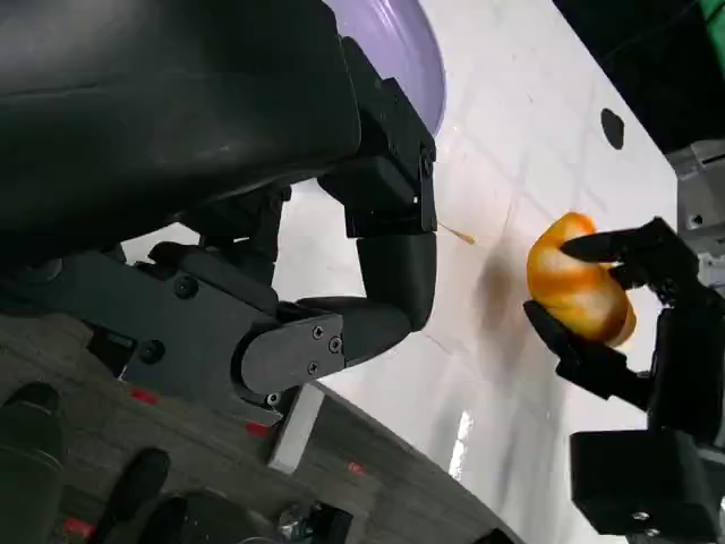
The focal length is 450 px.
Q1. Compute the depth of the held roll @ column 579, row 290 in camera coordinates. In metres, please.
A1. 0.293 metres.

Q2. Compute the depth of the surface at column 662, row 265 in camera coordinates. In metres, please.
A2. 0.264 metres.

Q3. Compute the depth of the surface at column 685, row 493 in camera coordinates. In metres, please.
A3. 0.198 metres.

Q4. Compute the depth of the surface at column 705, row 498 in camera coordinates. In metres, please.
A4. 0.199 metres.

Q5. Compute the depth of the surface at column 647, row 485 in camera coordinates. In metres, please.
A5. 0.206 metres.

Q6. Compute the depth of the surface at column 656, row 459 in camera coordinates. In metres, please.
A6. 0.210 metres.

